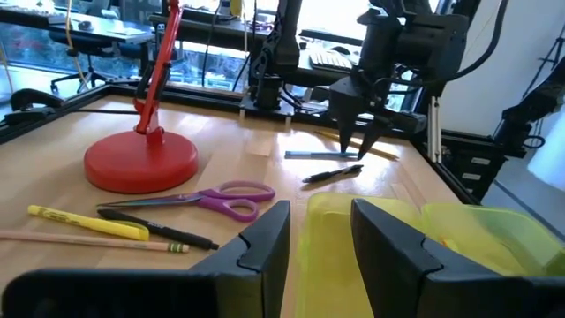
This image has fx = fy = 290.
Question: If you stretched a string from the point at (401,140) straight to the point at (157,284), how long would it be? Give it in centimetres. Return JSON.
Answer: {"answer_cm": 73}

Question: If you stretched a string from the point at (267,278) straight to the point at (222,137), how long would it be? Give it in centimetres. Return JSON.
Answer: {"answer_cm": 50}

Question: If you stretched a string from the point at (90,71) straight to the point at (230,179), how long would it be? Give it in centimetres. Return JSON.
Answer: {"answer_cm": 308}

Question: Estimate how far from the lens the point at (401,140) is. Give it in centimetres. Return JSON.
Answer: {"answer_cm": 69}

